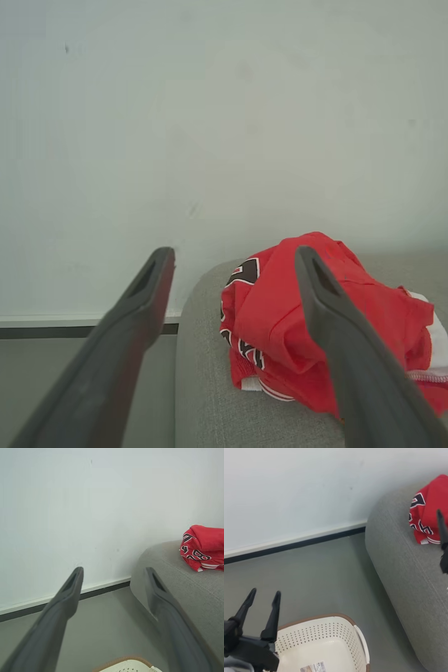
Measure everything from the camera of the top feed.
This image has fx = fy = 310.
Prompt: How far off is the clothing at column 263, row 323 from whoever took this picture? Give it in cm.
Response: Approximately 22.1 cm.

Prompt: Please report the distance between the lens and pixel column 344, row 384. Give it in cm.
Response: Approximately 6.5 cm.

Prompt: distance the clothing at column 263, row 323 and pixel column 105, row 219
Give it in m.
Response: Approximately 0.426 m.

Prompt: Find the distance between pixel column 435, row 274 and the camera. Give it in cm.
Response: Approximately 43.4 cm.

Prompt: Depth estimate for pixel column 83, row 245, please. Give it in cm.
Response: Approximately 58.6 cm.

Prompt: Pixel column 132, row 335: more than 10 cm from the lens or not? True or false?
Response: False.

